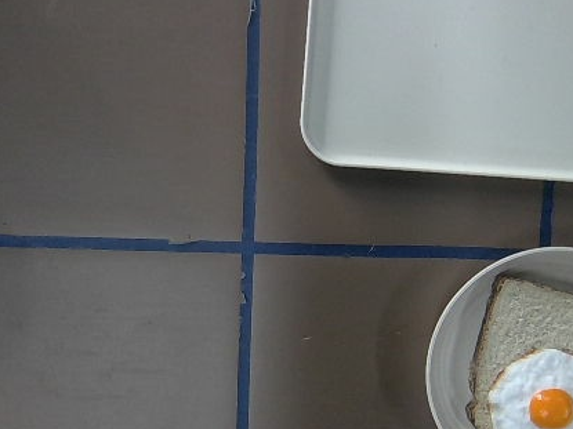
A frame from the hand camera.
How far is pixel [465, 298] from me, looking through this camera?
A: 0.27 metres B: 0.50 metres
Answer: B: 0.50 metres
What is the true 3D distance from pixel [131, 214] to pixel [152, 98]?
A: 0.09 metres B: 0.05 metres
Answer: A: 0.09 metres
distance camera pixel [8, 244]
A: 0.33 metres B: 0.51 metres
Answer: B: 0.51 metres
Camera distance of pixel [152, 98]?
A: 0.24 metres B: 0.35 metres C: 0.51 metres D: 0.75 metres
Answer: C: 0.51 metres
